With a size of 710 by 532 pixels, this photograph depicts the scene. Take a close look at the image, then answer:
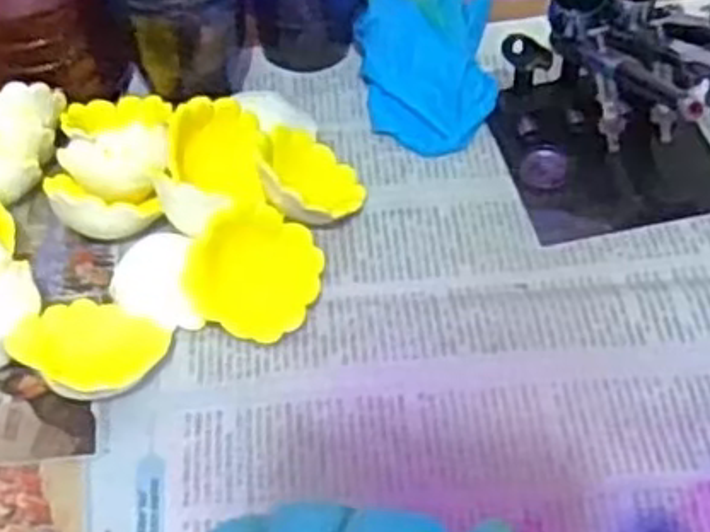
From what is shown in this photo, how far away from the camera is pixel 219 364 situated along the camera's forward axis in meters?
0.45

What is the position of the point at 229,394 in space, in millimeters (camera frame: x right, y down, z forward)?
(-52, 54, 436)

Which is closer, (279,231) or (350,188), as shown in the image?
(279,231)

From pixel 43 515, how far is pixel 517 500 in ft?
0.60

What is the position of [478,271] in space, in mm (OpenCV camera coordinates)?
(57, 3, 483)

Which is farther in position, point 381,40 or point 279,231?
point 381,40

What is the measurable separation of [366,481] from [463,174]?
0.18 meters

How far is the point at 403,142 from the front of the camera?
534mm

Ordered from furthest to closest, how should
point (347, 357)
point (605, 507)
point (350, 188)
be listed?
point (350, 188) → point (347, 357) → point (605, 507)

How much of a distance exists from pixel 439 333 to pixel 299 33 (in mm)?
196

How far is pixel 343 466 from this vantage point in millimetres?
412

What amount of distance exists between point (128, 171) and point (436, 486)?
0.20m

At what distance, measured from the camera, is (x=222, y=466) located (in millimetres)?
412

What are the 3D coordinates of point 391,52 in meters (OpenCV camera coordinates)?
(0.019, -0.112, 0.547)

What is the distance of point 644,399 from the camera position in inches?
16.88

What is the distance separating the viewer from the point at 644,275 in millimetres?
474

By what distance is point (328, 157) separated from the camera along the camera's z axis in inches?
20.24

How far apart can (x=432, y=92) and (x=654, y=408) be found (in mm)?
199

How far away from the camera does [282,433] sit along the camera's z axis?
0.42 metres

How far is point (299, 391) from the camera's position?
43.5cm

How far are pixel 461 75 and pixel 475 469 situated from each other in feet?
0.72

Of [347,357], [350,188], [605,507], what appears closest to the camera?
[605,507]

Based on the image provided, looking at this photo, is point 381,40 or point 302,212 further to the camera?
point 381,40
